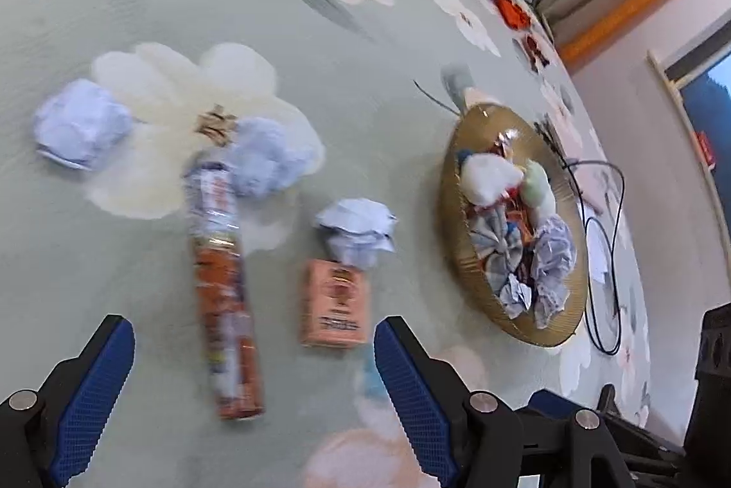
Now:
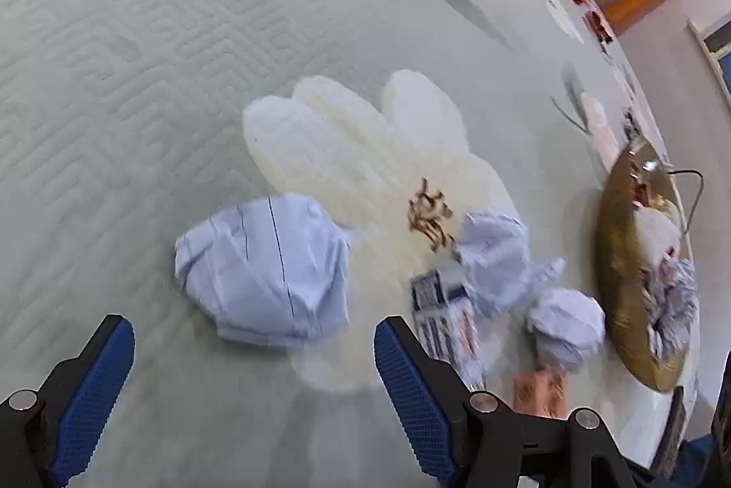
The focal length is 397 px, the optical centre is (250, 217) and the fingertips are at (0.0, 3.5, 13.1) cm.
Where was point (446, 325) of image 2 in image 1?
[200, 183]
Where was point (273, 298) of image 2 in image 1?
[69, 130]
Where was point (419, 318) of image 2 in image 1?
[186, 182]
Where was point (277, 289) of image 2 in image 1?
[72, 125]
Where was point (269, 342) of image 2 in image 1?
[68, 165]
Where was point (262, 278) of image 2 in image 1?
[64, 119]
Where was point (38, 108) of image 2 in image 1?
out of view
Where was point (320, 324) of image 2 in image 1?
[100, 158]
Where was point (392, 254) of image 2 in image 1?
[175, 143]
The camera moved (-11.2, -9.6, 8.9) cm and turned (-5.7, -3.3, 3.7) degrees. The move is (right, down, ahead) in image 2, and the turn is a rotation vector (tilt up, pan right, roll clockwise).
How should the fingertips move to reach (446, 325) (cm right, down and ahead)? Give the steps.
Match in image 1: (200, 183)
Lens distortion: too large to triangulate
Estimated depth ≈ 16.6 cm
Right of the camera ≈ 9.3 cm
Down from the camera ≈ 5.1 cm
Offset = (right, down, depth) − fingertips = (9.3, 5.1, 16.6) − (0.0, 3.5, 13.1) = (9.3, 1.6, 3.5) cm
Would the fingertips close on that exact spot? no
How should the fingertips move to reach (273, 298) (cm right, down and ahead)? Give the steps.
Match in image 1: (69, 130)
Lens distortion: significant, but it mostly cancels in the depth
Without the rotation = (69, 130) rotated by (5.7, 3.3, -3.7) degrees = (85, 102)
Shift in y = 102 − 298 = -196 px
Pixels from centre = 102 − 217 = -115 px
Depth = (focal length × move down − pixels from centre × move ahead) / shift = (397 × (-9.6) − (-115) × 8.9) / (-196) = (-3811.2 − (-1023.5)) / (-196) = -2787.7 / (-196) = 14.2 cm
Right of the camera = (x − centre x) × depth / focal length = (273 − 250) × 14.2 / 397 = 0.8 cm
Down from the camera = (y − centre y) × depth / focal length = (298 − 217) × 14.2 / 397 = 2.9 cm
Offset = (right, down, depth) − fingertips = (0.8, 2.9, 14.2) − (0.0, 3.5, 13.1) = (0.8, -0.6, 1.1) cm
Would the fingertips close on that exact spot? maybe
